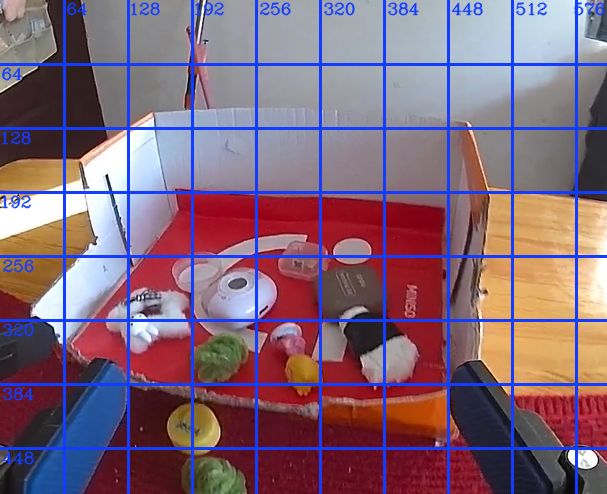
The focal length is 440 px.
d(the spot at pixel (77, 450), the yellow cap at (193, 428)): 6 inches.
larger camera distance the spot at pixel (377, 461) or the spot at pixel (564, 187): The spot at pixel (564, 187).
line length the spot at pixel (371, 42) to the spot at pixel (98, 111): 43 inches.
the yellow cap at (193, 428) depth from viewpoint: 9 inches.
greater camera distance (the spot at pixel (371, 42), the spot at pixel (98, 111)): The spot at pixel (98, 111).
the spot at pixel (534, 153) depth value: 47 inches.
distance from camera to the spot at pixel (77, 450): 3 inches.
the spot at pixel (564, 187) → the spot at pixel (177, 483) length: 56 inches.
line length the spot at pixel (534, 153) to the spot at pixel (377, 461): 50 inches.
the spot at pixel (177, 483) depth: 8 inches.
